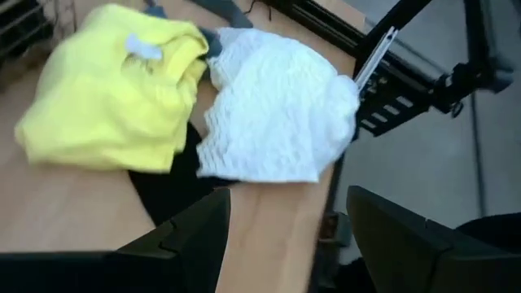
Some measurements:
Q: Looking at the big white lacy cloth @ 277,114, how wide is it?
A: Best guess: 23.6 cm.
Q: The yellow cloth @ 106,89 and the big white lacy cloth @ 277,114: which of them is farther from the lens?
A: The big white lacy cloth.
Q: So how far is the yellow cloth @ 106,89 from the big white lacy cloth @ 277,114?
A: I'd say 22.5 cm.
